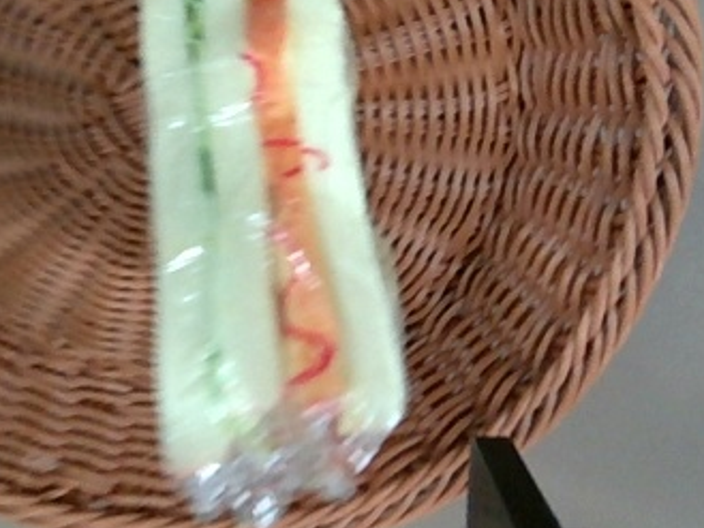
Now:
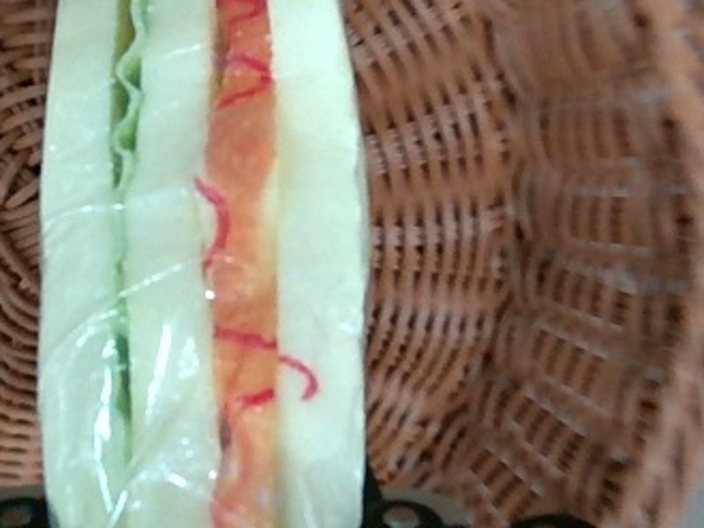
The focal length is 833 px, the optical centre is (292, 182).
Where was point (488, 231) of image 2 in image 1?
[496, 103]
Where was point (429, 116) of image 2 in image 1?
[446, 10]
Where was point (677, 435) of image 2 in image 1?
[637, 245]
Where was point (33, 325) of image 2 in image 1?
[140, 187]
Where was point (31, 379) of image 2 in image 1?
[137, 231]
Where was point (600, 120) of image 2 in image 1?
[578, 7]
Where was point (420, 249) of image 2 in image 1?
[441, 117]
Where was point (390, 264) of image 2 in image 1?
[418, 129]
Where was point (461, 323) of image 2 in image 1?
[476, 179]
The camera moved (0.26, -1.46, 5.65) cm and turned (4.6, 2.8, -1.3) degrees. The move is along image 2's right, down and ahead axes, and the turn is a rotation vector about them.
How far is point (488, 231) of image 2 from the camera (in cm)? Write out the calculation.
In image 1: (496, 103)
Lens distortion: small
With the camera's turn undone = (496, 103) rotated by (-4.6, -2.8, 1.3) degrees = (454, 175)
Parallax in y = 175 − 231 = -56 px
Pixels from centre = 175 − 182 = -7 px
Depth = (focal length × move down − pixels from centre × move ahead) / parallax = (833 × (-1.46) − (-7) × 5.65) / (-56) = (-1216.18 − (-39.55)) / (-56) = -1176.63 / (-56) = 21.0 cm
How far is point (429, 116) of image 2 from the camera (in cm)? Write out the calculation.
In image 1: (446, 10)
Lens distortion: small
With the camera's turn undone = (446, 10) rotated by (-4.6, -2.8, 1.3) degrees = (406, 83)
Parallax in y = 83 − 116 = -33 px
Pixels from centre = 83 − 182 = -99 px
Depth = (focal length × move down − pixels from centre × move ahead) / parallax = (833 × (-1.46) − (-99) × 5.65) / (-33) = (-1216.18 − (-559.35)) / (-33) = -656.83 / (-33) = 19.9 cm
